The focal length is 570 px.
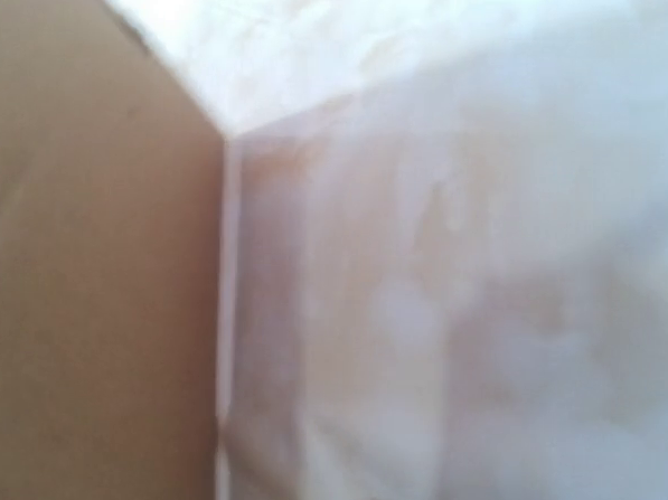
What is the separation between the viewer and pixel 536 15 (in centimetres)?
10.0

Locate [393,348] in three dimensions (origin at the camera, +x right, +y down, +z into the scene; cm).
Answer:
(1.3, 2.1, 12.0)

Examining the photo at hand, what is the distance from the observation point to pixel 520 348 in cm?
9.6

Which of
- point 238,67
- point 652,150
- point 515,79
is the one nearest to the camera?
point 652,150

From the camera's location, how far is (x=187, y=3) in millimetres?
250

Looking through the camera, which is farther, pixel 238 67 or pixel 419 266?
pixel 238 67

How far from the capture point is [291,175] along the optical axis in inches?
6.29

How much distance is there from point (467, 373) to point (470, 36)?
0.068 meters

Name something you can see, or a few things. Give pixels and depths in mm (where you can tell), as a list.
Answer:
- table (448,266): 111 mm
- cardboard wall (78,266)

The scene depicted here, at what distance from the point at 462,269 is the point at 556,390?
0.098 ft

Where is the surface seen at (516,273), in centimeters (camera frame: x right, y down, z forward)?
(3.2, 0.4, 9.8)

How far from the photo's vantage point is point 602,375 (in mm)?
83

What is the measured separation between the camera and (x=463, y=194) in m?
0.110

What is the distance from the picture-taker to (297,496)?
0.455ft

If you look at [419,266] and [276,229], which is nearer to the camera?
[419,266]

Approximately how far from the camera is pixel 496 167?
105 mm

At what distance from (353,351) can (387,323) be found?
0.51 inches

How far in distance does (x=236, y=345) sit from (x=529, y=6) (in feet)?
0.403
